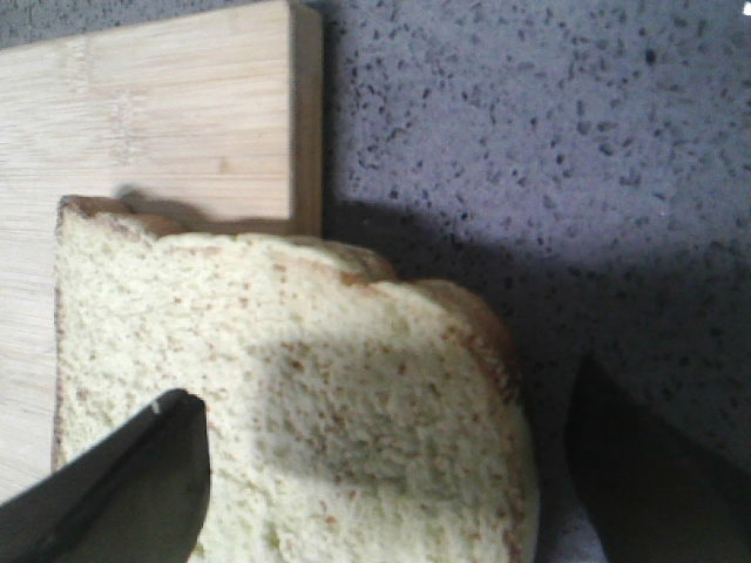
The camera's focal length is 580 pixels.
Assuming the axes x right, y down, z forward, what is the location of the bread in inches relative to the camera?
(0.0, 1.5, 5.1)
